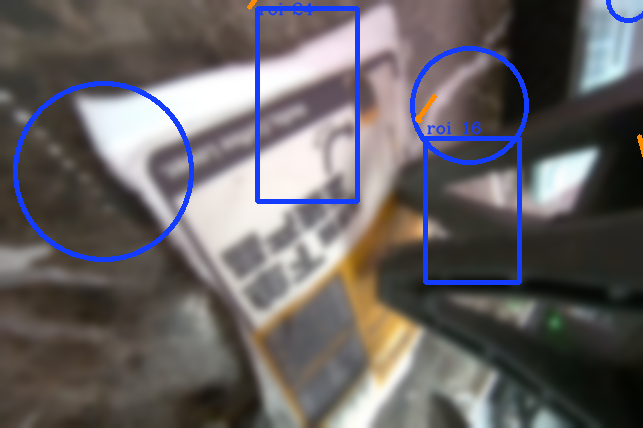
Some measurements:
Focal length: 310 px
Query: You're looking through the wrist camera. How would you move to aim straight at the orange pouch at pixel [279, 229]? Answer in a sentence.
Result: Along its own axes, the gripper should go toward the orange pouch at pixel [279, 229] by 0.7 in to the left and 2.1 in up.
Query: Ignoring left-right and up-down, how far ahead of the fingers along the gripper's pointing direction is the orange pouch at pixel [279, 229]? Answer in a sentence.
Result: Counting only the direction the gripper points, the orange pouch at pixel [279, 229] is ahead of the jaw tips by 0.5 in.
